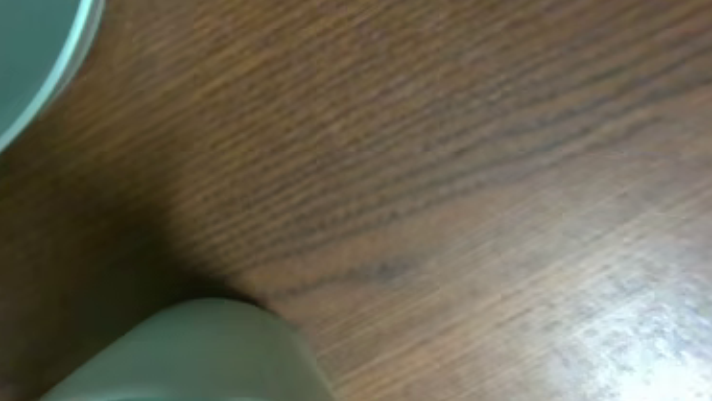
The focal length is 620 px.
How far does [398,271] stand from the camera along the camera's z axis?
6.60 inches

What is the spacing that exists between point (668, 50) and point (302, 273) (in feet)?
0.364

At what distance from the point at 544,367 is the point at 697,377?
1.81 inches

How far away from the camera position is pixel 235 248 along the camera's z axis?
161 mm

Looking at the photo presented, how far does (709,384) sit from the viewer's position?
18.3cm

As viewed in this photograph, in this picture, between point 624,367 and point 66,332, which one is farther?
point 624,367

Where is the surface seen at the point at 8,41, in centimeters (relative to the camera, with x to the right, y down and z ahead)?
(-8.3, -3.8, 14.5)

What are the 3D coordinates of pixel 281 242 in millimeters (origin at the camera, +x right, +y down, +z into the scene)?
(-20, 11, 163)

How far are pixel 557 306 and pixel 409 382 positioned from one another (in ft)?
0.151

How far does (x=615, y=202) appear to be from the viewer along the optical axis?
0.566 ft

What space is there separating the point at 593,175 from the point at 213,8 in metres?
0.107

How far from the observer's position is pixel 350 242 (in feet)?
0.542

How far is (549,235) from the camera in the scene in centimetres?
17.2

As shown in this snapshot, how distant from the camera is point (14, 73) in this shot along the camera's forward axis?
144mm

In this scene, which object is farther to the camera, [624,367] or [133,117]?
[624,367]

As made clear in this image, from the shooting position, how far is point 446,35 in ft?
0.530

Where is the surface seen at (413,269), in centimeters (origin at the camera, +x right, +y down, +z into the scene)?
(1.5, 1.9, 16.8)

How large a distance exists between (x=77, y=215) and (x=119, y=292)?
23 mm

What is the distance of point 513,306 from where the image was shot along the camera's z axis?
17.3 cm

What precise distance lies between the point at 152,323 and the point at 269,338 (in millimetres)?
31
